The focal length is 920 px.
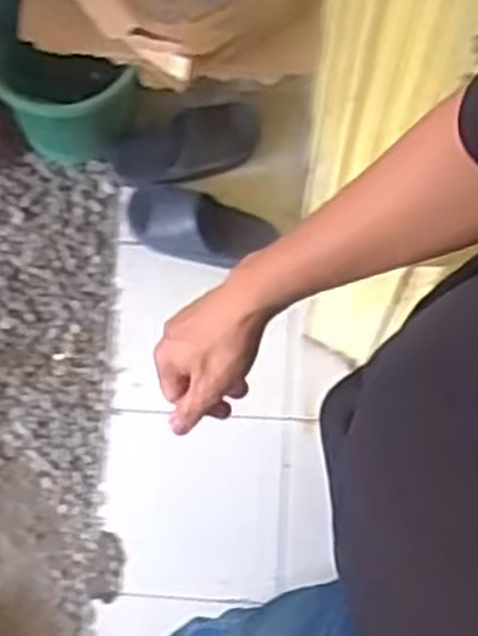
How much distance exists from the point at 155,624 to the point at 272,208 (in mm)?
711

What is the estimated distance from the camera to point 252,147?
160.7 cm

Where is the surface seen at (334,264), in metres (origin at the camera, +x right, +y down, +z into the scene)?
(0.061, -0.033, 0.612)

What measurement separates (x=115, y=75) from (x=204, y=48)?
141 millimetres

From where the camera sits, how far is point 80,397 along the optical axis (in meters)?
1.473

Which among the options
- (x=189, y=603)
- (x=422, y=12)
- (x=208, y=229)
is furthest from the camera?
(x=208, y=229)

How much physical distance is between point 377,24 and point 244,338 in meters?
0.328

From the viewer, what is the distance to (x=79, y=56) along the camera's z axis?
1383 mm

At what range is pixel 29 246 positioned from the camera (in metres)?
1.570

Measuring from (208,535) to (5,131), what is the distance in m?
0.759

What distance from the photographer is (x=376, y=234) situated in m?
0.588

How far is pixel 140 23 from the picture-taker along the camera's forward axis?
1.355 metres

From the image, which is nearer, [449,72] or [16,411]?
[449,72]

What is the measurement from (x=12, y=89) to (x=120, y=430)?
1.751 feet

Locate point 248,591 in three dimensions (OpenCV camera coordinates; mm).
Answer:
(14, 416, 1358)

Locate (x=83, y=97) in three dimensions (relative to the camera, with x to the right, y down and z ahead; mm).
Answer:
(-234, -322, 1394)

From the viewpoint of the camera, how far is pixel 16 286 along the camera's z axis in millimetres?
1544

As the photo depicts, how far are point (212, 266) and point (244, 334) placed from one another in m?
0.863

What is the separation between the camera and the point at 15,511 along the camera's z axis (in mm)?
1430

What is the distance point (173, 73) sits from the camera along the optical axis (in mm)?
1377

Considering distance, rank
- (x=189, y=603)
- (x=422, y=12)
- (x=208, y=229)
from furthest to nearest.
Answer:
1. (x=208, y=229)
2. (x=189, y=603)
3. (x=422, y=12)
